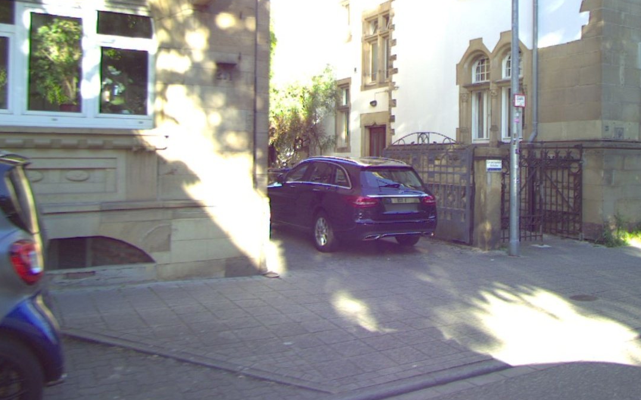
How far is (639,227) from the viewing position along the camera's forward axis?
429 inches

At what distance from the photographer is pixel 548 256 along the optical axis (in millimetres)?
8751

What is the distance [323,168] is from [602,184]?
5.13 meters

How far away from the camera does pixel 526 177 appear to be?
39.1 ft

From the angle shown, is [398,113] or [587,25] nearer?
[587,25]

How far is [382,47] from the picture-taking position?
59.1 feet

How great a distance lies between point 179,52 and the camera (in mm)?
6823

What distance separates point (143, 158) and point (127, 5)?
67.0 inches

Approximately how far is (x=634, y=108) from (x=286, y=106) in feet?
34.0

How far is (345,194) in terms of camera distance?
8822 mm

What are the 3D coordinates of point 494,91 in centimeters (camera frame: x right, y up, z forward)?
(396, 236, 1300)

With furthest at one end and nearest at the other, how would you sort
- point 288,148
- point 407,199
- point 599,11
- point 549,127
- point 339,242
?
point 288,148, point 549,127, point 599,11, point 339,242, point 407,199

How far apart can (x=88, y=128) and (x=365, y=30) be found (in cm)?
1371

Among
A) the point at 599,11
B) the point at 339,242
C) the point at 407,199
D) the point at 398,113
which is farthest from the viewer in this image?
the point at 398,113

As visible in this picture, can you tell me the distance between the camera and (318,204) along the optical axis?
9676 mm

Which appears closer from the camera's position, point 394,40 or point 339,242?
point 339,242

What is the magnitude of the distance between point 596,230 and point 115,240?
8.22 m

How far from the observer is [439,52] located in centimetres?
1439

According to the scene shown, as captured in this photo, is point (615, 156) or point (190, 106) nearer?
point (190, 106)

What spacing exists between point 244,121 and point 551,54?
716 centimetres

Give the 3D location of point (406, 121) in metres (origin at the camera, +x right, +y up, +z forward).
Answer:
(2.35, 2.06, 15.83)

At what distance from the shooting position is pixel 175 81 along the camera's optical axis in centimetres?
682

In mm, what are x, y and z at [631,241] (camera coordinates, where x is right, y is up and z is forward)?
(5516, -714, 10248)
